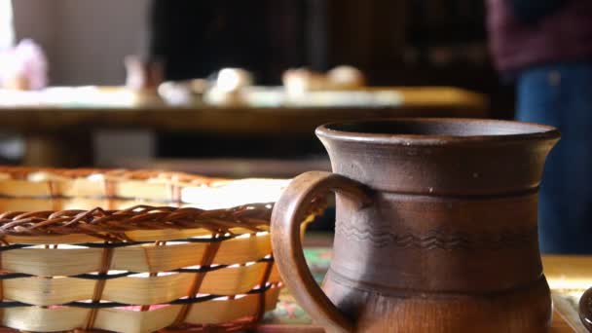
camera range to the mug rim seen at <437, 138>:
0.458 meters
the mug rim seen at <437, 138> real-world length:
0.095 meters
